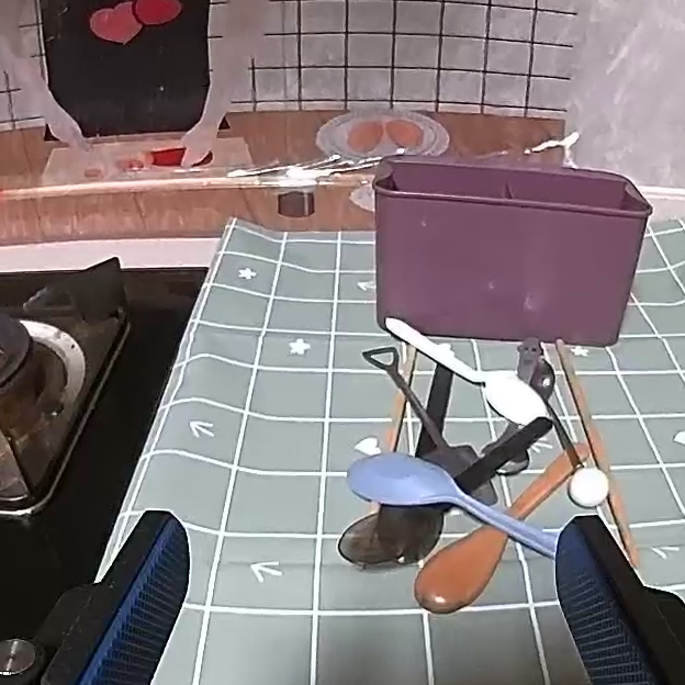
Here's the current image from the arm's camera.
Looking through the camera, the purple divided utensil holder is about 441 millimeters away.
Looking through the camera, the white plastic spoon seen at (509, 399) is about 407 millimeters away.
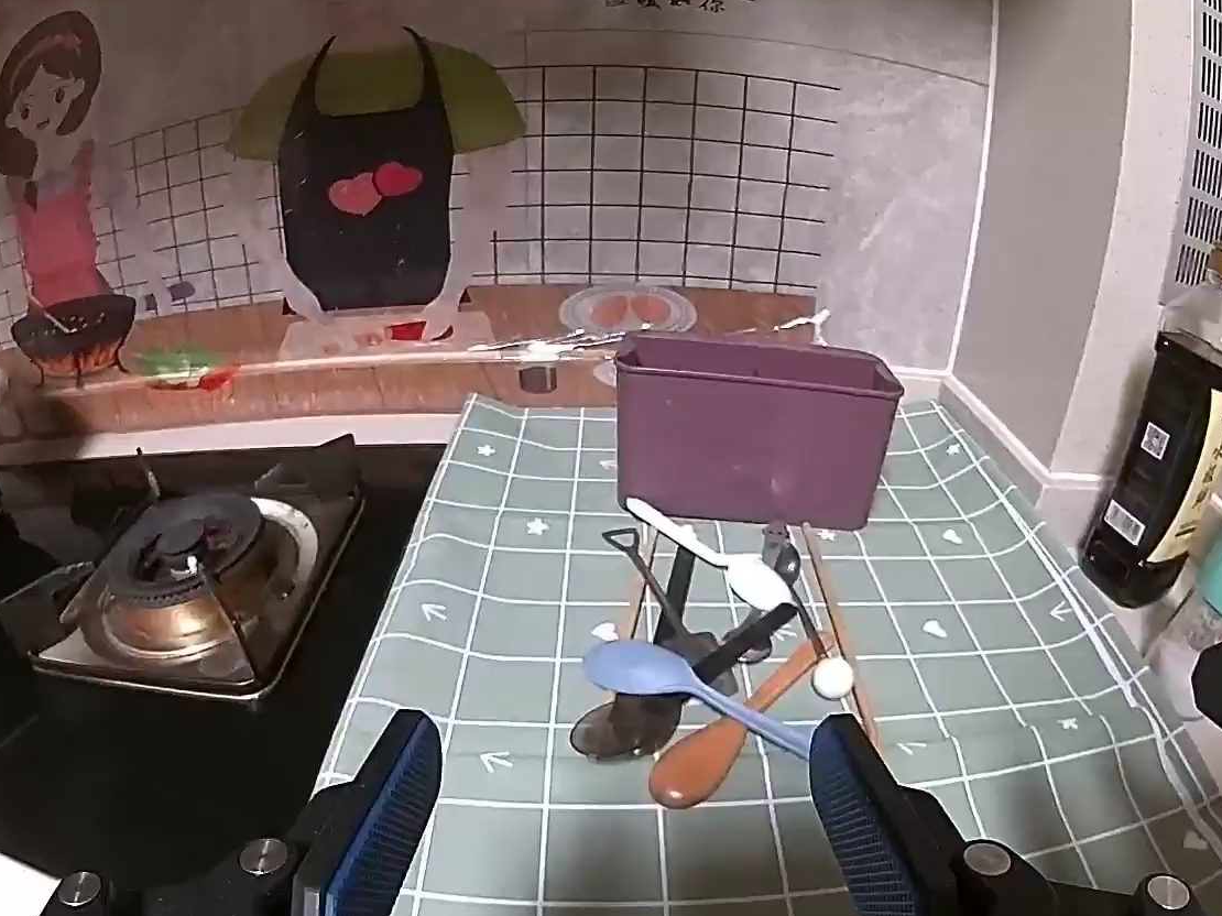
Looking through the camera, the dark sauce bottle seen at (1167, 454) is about 332 millimeters away.
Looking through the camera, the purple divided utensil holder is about 428 millimeters away.
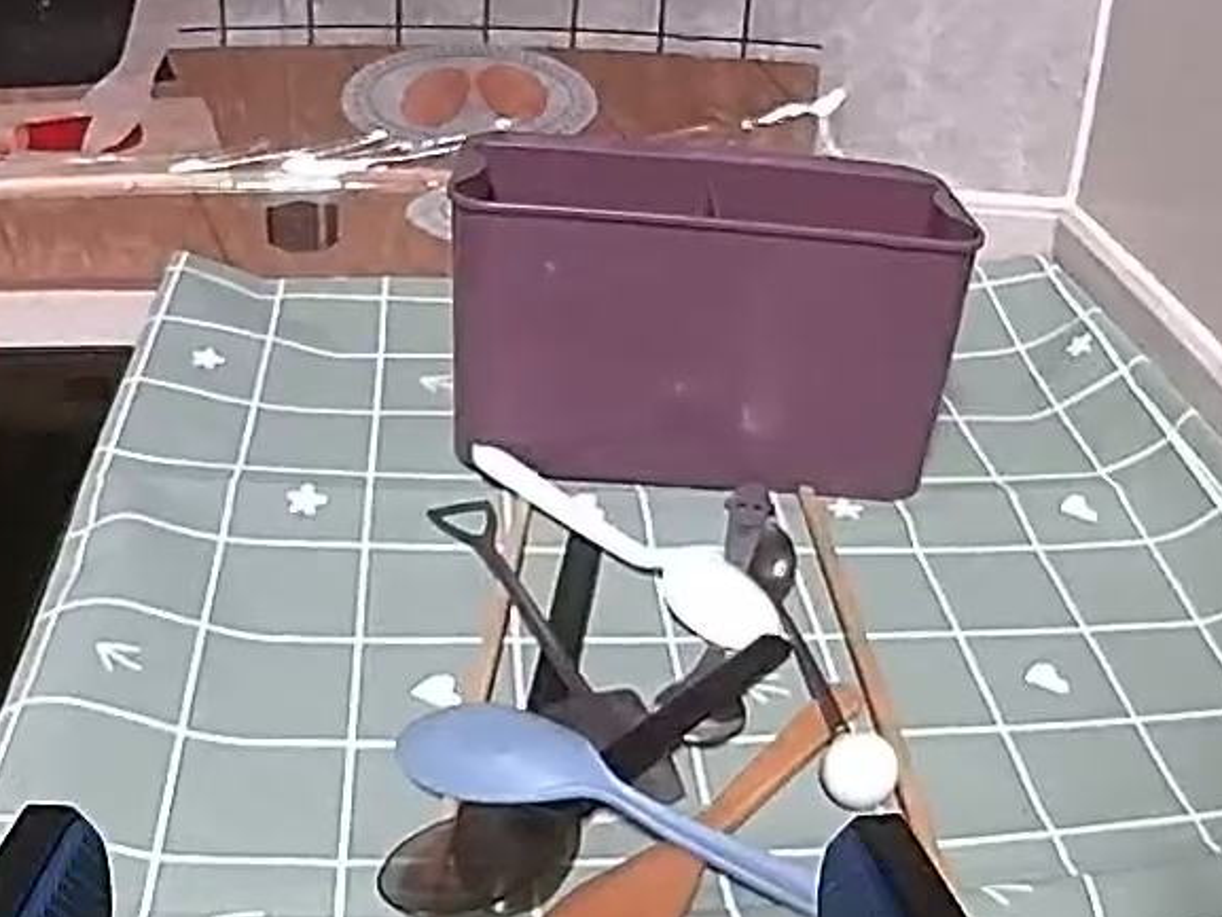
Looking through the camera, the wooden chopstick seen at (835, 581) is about 428 millimeters away.
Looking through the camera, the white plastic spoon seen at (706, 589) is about 413 millimeters away.
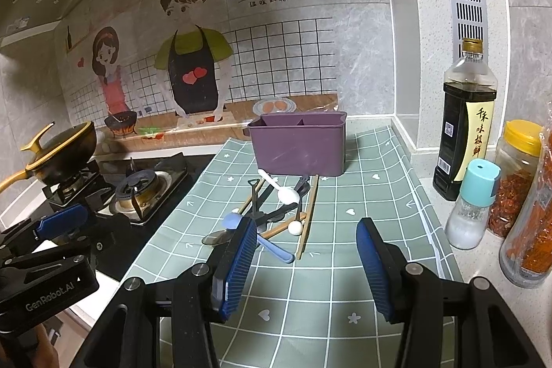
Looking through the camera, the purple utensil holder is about 451 millimeters away.
